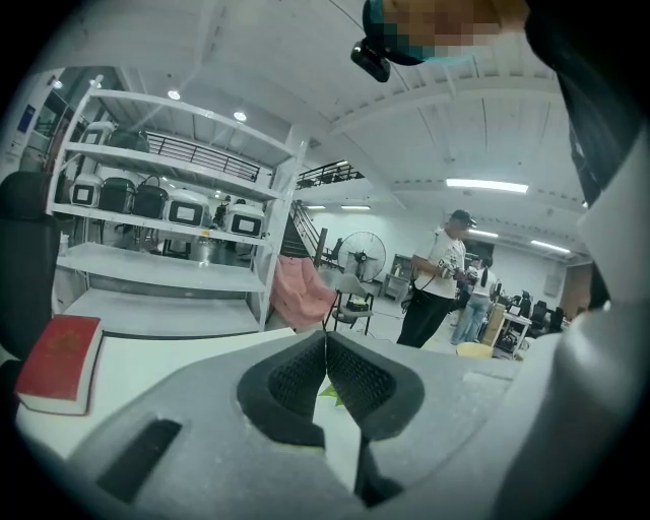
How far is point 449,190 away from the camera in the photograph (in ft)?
8.124

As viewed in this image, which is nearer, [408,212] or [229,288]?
[229,288]

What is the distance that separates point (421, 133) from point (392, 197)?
2.069m

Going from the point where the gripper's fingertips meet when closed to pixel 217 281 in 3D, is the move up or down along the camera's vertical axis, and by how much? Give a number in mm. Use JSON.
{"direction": "down", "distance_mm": 161}

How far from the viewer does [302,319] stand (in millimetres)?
1484

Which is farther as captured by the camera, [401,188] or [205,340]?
[401,188]

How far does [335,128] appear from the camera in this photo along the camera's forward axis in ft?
5.981

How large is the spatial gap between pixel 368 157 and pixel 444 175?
150.7 cm

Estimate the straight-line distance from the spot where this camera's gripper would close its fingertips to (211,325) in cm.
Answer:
163.7

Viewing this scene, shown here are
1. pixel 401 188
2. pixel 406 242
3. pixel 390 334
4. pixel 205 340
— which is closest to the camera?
pixel 205 340

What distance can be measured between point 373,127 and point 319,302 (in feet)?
8.395

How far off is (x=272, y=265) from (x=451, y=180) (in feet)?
8.845

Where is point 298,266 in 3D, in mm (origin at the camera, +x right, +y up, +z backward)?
(-371, -134, -2038)

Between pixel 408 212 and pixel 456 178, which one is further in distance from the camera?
pixel 408 212

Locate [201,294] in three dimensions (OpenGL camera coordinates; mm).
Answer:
(-1488, -450, -1521)

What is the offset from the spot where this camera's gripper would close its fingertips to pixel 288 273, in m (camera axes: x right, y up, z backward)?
(-0.466, -0.160, -1.762)

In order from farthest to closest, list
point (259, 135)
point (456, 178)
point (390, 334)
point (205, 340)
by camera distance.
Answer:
point (390, 334), point (456, 178), point (259, 135), point (205, 340)

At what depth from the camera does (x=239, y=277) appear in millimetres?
1384

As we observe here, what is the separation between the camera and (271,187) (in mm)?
1687

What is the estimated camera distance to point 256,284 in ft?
4.421

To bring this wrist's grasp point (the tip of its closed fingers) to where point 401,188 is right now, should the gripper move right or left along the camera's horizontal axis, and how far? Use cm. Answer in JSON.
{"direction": "right", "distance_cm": 174.4}

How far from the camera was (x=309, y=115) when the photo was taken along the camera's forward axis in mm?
1671

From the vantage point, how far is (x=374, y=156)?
254.7 centimetres

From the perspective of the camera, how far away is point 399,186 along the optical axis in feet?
10.477

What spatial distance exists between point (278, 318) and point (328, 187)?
4.620 meters

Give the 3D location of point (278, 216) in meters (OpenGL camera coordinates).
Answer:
(-0.495, 0.422, -1.555)

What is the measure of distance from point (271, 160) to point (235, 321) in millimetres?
1749
